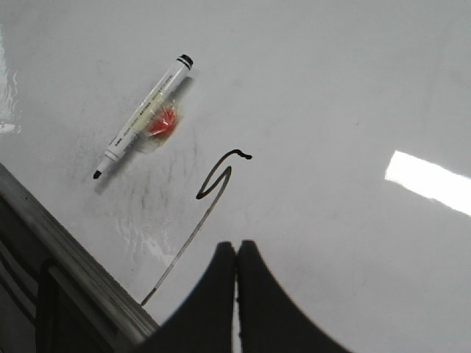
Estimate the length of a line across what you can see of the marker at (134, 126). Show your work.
Physical size: about 14.5 cm
Edges: (94, 178), (189, 57)
Size in pixels = sqrt((189 - 94)^2 + (178 - 57)^2) = 154 px
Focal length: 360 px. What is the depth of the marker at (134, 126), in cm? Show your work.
Depth = focal length * physical size / size in pixels = 360 * 14.5 / 154 = 33.9 cm
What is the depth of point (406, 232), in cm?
23.6
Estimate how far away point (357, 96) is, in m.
0.291
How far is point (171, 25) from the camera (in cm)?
40.8
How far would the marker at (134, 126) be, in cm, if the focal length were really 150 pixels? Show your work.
Depth = focal length * physical size / size in pixels = 150 * 14.5 / 154 = 14.1 cm
